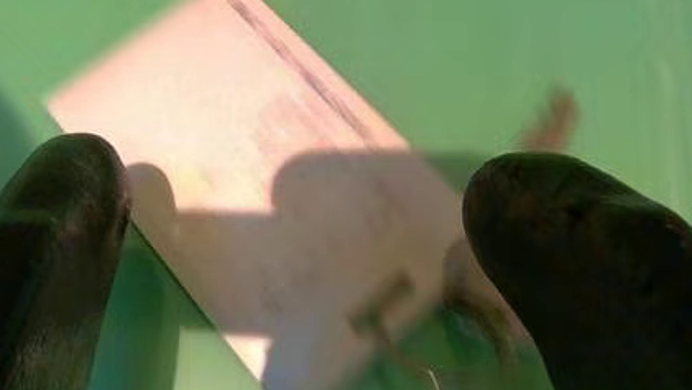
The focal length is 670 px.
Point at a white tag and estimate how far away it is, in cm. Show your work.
Position in the image: (288, 208)
Opposite edges: (168, 264), (372, 107)
Apparent span = sqrt((372 - 168)^2 + (264 - 107)^2) = 257 px
Physical span: about 4.9 cm
Depth = focal length * physical span / apparent span = 670 * 4.9 / 257 = 12.8 cm
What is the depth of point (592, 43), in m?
0.14
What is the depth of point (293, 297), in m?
0.11
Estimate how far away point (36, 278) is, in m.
0.07
